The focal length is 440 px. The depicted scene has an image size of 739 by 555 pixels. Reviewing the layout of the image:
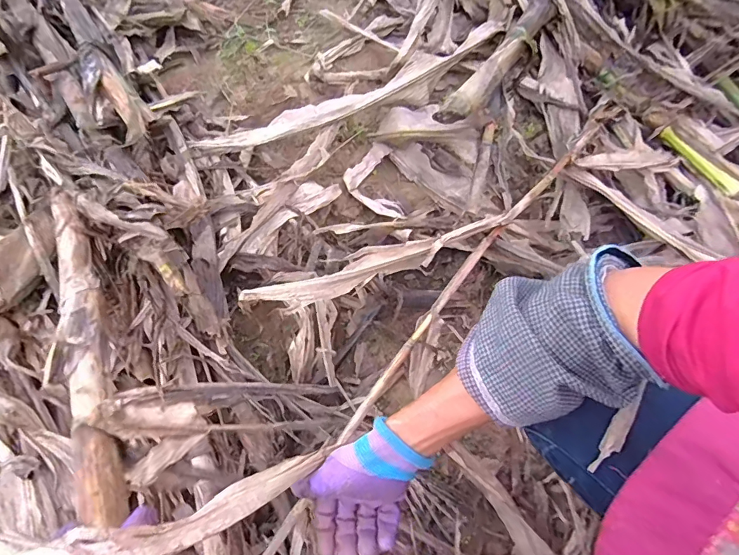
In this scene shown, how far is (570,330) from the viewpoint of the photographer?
12.50 inches

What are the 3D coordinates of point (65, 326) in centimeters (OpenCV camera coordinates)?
(-32.0, 5.2, 45.5)

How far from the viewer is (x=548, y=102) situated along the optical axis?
0.848 metres

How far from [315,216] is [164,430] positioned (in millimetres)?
435

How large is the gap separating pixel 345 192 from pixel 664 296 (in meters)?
0.567

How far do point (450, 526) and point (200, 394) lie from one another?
14.06 inches

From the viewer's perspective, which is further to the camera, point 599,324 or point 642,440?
point 642,440

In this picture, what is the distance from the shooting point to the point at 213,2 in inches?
40.02

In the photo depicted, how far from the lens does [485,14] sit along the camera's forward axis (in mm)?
909

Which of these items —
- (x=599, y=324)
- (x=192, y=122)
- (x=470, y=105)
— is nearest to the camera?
(x=599, y=324)

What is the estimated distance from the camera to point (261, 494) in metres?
0.372

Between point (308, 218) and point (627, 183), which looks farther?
point (627, 183)

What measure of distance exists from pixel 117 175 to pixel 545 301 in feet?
1.949

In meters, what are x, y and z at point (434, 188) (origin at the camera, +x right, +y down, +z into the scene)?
(0.115, -0.158, 0.796)

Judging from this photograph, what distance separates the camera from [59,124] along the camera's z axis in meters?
0.701

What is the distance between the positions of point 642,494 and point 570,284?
17.7 cm

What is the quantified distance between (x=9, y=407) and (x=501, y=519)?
64.0 cm

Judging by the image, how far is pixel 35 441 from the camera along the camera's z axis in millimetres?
520

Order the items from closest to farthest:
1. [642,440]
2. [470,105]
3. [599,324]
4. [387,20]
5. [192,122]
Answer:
[599,324]
[642,440]
[470,105]
[192,122]
[387,20]

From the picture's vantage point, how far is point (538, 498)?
2.000 feet

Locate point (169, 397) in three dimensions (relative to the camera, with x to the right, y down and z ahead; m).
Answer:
(-0.213, 0.128, 0.460)

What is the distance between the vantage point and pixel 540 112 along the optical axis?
0.857 m
